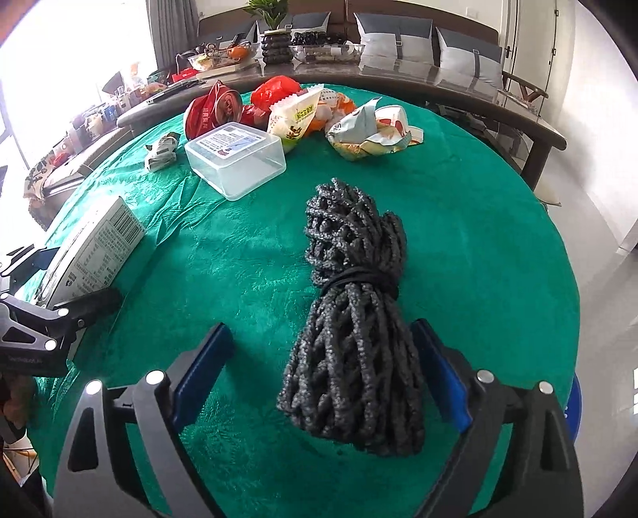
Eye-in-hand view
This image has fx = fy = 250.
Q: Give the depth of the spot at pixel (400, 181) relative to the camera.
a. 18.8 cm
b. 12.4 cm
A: a.
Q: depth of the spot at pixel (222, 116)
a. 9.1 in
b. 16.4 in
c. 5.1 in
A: a.
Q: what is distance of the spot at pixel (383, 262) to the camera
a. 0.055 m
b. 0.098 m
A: b.
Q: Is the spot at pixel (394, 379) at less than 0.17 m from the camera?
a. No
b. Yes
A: b.
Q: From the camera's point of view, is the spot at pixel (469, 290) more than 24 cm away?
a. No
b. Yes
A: a.
